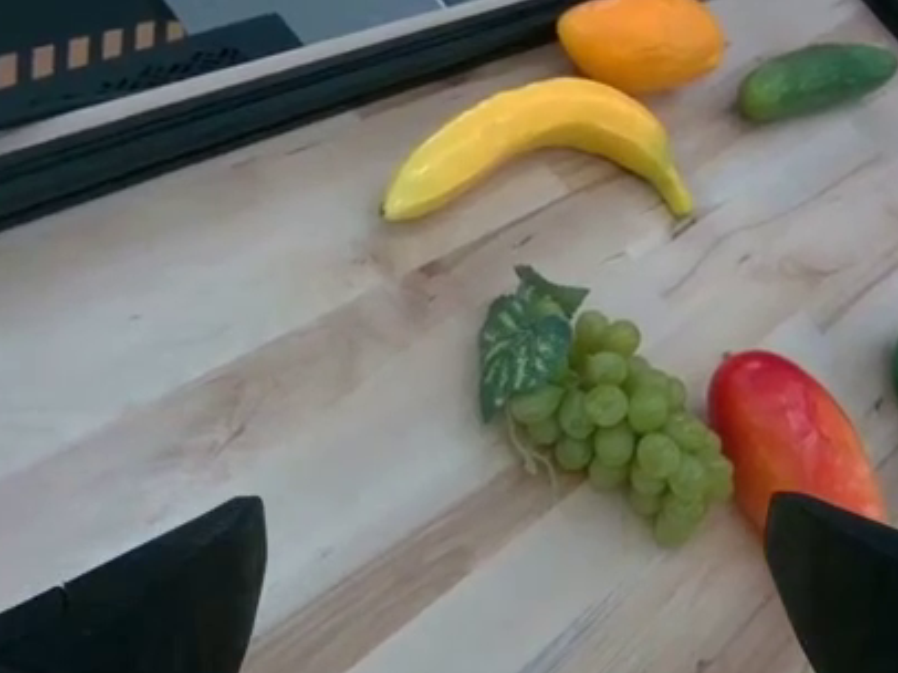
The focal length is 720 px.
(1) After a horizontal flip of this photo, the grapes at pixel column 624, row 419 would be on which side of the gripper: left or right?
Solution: Left.
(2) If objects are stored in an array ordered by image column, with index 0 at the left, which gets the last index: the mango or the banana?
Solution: The mango.
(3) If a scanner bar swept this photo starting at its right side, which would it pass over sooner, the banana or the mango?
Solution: The mango.
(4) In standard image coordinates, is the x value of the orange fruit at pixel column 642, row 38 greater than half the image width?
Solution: Yes.
